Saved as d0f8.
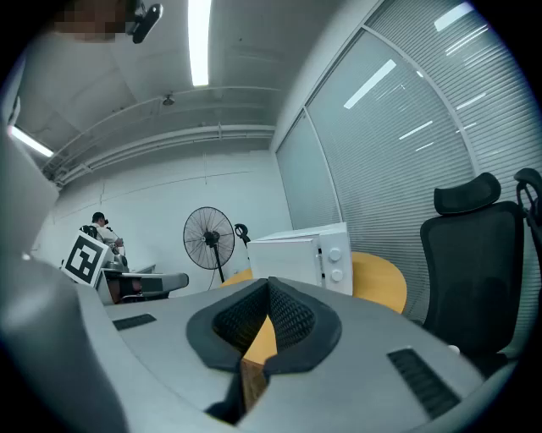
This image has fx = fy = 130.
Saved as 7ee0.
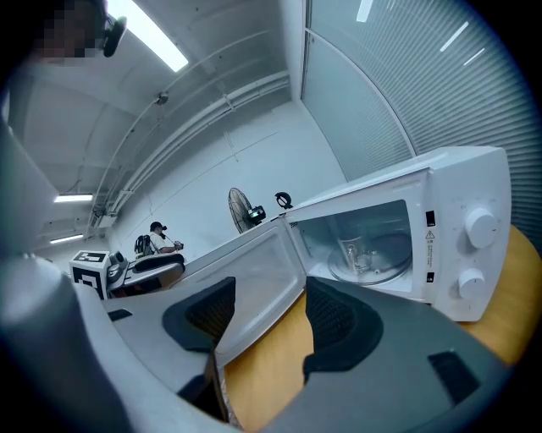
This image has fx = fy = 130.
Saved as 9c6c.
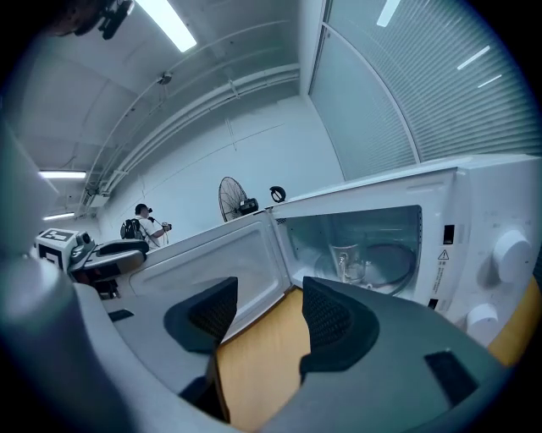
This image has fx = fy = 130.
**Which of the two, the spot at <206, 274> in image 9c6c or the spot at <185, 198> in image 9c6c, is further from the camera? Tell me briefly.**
The more distant is the spot at <185, 198> in image 9c6c.

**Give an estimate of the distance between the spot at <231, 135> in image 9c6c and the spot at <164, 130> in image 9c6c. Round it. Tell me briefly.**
Close to 4 ft.

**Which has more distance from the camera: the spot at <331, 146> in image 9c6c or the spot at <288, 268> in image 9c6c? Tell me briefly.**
My answer is the spot at <331, 146> in image 9c6c.

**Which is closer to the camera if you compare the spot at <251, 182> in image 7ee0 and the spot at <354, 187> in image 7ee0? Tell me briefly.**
The spot at <354, 187> in image 7ee0 is nearer.

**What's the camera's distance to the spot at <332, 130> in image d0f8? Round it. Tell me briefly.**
Around 3 ft.

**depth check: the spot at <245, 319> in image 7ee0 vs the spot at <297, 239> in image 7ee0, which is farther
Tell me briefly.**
The spot at <297, 239> in image 7ee0 is further away.

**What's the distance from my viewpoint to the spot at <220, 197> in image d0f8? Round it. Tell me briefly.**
Estimated at 7 ft.

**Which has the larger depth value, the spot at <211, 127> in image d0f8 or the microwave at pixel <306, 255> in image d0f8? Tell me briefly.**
the spot at <211, 127> in image d0f8

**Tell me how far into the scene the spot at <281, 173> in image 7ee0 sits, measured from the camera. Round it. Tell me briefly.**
6 ft from the camera.

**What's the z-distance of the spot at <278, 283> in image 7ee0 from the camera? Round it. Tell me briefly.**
Looks like 1 ft.

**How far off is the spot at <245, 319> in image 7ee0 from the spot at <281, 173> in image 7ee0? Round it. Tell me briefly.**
It's about 6 ft.

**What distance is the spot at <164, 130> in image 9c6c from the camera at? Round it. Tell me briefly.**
The camera is 5 ft from the spot at <164, 130> in image 9c6c.

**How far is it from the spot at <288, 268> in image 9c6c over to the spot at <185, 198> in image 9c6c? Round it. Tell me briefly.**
Around 8 ft, point to point.

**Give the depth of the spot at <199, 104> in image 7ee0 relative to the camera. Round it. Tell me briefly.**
Depth: 5 ft.

